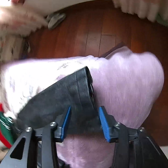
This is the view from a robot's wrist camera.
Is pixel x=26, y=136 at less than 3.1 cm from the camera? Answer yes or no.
No.
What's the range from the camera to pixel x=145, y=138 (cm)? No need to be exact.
5 cm.
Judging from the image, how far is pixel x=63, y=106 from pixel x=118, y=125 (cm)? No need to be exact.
10 cm.
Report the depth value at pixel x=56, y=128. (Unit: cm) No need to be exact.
7 cm.
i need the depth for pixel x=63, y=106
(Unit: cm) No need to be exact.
14 cm.
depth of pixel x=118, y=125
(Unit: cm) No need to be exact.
7 cm.
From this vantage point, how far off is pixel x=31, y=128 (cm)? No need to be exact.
6 cm.
